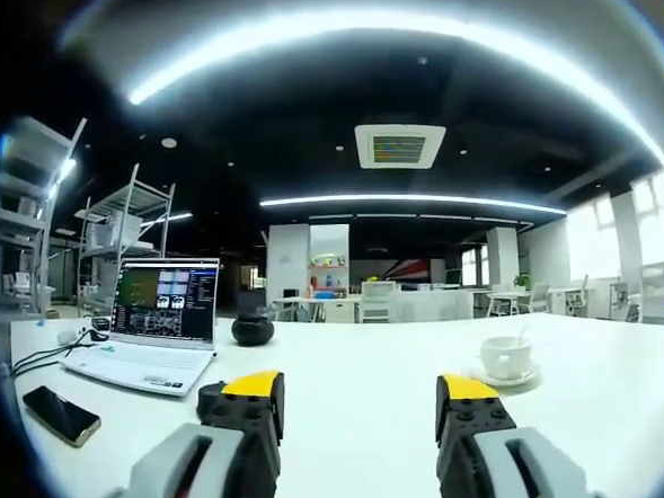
Along the optical axis, the surface at column 196, row 169 is offset behind the open laptop at pixel column 155, row 329 by 2.5 metres.
The extra depth of the dark round pot at pixel column 250, row 331 over the white table at pixel column 359, row 356 is 0.1 metres.
A straight line from the dark round pot at pixel column 250, row 331 to the cup at pixel column 505, row 355 would be 0.6 metres long.
